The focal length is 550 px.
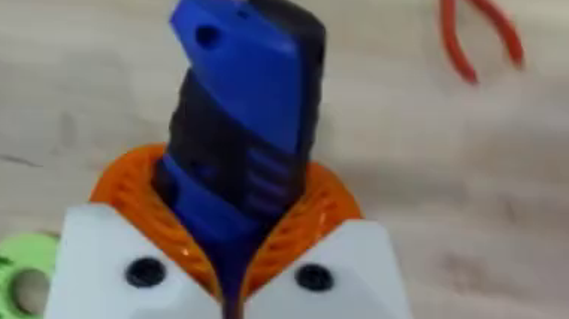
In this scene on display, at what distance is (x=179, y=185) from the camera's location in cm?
15.8

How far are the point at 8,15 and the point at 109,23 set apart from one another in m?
0.088

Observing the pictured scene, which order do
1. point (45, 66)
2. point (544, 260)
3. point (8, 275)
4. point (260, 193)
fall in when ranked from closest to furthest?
point (260, 193), point (8, 275), point (45, 66), point (544, 260)

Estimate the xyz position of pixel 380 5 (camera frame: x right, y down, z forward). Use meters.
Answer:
(0.082, -0.134, 0.479)

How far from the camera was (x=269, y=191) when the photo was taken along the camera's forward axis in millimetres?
154

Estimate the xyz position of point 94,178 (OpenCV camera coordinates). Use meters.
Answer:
(-0.156, 0.016, 0.436)

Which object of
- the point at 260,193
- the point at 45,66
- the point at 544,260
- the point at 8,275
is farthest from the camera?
the point at 544,260

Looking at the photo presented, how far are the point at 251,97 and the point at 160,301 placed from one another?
5.8cm

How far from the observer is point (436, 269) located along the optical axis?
1.514ft

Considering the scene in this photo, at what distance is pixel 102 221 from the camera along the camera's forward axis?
13.1cm

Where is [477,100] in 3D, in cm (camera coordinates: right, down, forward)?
(16.0, -5.0, 48.1)

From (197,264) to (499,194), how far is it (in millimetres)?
394

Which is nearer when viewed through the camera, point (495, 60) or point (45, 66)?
point (45, 66)

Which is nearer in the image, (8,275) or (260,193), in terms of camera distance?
(260,193)

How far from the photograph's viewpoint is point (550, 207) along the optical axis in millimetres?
478

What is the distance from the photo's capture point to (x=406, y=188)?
46.6cm

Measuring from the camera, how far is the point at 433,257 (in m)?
0.462

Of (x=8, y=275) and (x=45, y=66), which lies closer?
(x=8, y=275)

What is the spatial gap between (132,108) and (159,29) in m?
0.073

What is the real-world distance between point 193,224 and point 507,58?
1.331 ft

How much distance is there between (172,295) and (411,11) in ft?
1.375

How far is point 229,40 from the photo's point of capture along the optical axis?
0.139m

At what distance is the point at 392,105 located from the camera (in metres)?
0.472
